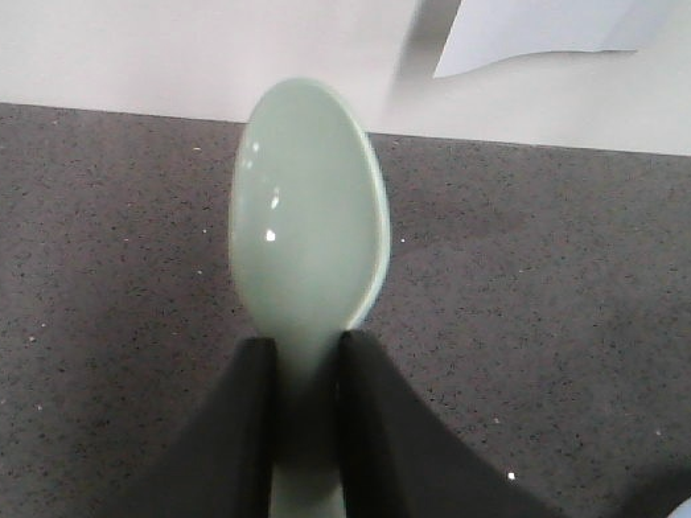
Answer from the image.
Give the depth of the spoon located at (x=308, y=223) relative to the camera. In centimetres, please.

13.3

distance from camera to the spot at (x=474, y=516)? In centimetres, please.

6.8

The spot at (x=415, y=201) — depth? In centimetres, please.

52.9

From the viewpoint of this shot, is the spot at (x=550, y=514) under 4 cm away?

no

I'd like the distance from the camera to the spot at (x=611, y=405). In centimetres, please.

44.0

